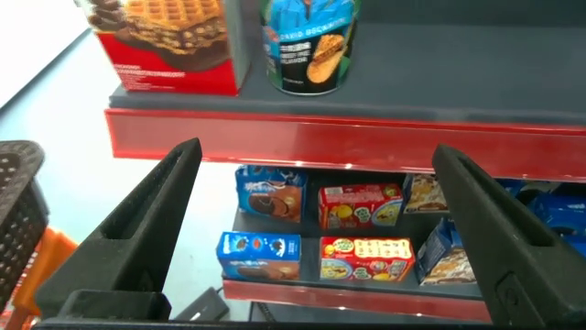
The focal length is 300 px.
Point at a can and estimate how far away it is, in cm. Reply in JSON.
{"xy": [308, 26], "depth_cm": 18.6}
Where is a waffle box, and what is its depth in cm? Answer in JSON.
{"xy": [171, 40], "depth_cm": 19.6}
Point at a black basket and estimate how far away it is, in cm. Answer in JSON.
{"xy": [23, 207], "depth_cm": 26.6}
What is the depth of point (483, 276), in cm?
9.2
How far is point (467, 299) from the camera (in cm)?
48.7
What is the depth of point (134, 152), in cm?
23.5
